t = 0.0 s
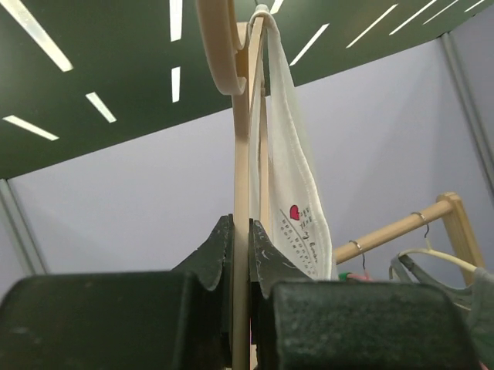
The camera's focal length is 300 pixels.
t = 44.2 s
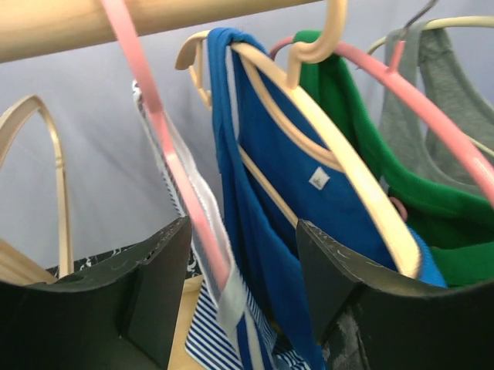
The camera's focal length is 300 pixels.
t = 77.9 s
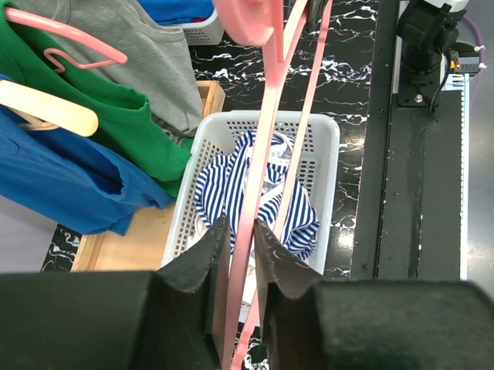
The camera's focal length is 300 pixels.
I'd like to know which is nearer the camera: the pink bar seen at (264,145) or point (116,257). pink bar seen at (264,145)
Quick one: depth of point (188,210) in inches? 21.7
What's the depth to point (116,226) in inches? 26.1
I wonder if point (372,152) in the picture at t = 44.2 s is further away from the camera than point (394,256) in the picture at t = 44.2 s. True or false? true
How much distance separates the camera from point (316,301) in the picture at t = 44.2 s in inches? 4.5
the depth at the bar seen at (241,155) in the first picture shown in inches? 5.5
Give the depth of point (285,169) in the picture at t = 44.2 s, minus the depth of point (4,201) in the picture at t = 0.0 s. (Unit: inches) -15.4
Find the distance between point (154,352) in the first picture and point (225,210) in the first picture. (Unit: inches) 28.8
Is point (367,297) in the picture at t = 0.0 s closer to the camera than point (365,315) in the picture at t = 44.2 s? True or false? true
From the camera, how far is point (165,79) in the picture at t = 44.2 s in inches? 16.4
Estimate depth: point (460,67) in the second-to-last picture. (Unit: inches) 11.6
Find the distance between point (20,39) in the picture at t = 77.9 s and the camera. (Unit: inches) 10.4
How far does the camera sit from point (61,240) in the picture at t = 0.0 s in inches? 27.5
